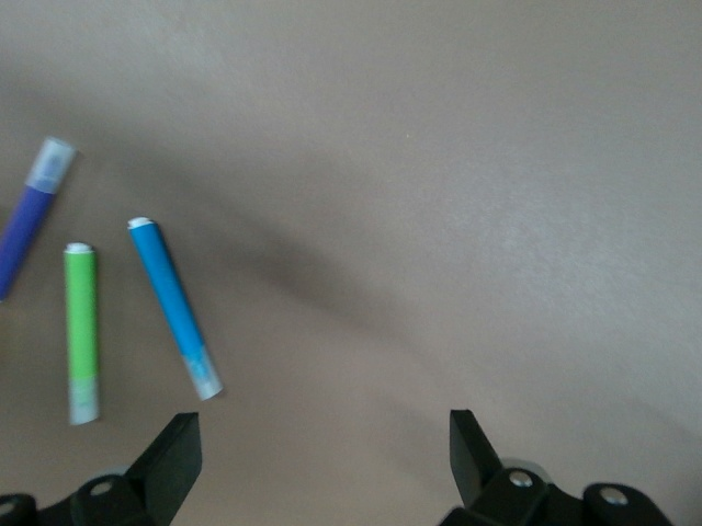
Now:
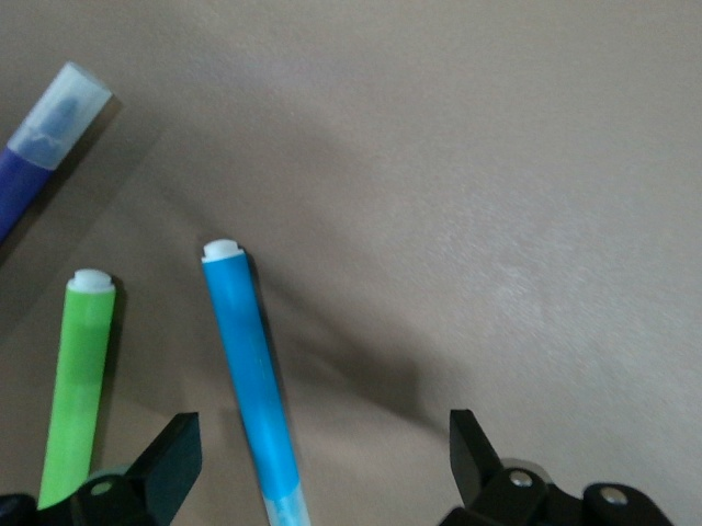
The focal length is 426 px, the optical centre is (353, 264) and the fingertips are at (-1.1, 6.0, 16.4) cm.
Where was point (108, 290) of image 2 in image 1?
[88, 252]
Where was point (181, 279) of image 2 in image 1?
[126, 243]
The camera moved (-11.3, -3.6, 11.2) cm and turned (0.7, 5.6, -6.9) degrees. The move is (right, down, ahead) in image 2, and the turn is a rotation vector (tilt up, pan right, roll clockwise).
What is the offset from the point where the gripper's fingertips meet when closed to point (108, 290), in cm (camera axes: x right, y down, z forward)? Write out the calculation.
Same point in image 1: (88, 252)
Lens distortion: small
With the camera's turn undone = (88, 252) rotated by (-0.7, -5.6, 6.9) degrees = (30, 220)
Parallax in x = 30 - 108 = -78 px
Pixels from centre = 30 - 353 = -323 px
Depth = (focal length · move right - pixels from centre · move ahead) / parallax = (426 · (-11.3) - (-323) · 11.2) / (-78) = (-4813.8 - (-3617.6)) / (-78) = -1196.2 / (-78) = 15.3 cm
Right of the camera = (x - centre x) · depth / focal length = (108 - 353) · 15.3 / 426 = -8.8 cm
Down from the camera = (y - centre y) · depth / focal length = (290 - 264) · 15.3 / 426 = 0.9 cm
Offset = (right, down, depth) - fingertips = (-8.8, 0.9, 15.3) - (-1.1, 6.0, 16.4) = (-7.7, -5.1, -1.1) cm
Between the fingers? no
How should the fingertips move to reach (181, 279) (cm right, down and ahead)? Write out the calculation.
Same point in image 1: (126, 243)
Lens distortion: small
With the camera's turn undone = (126, 243) rotated by (-0.7, -5.6, 6.9) degrees = (74, 216)
Parallax in x = 74 - 181 = -107 px
Pixels from centre = 74 - 353 = -279 px
Depth = (focal length · move right - pixels from centre · move ahead) / parallax = (426 · (-11.3) - (-279) · 11.2) / (-107) = (-4813.8 - (-3124.8)) / (-107) = -1689 / (-107) = 15.8 cm
Right of the camera = (x - centre x) · depth / focal length = (181 - 353) · 15.8 / 426 = -6.4 cm
Down from the camera = (y - centre y) · depth / focal length = (279 - 264) · 15.8 / 426 = 0.6 cm
Offset = (right, down, depth) - fingertips = (-6.4, 0.6, 15.8) - (-1.1, 6.0, 16.4) = (-5.3, -5.4, -0.6) cm
Between the fingers? no
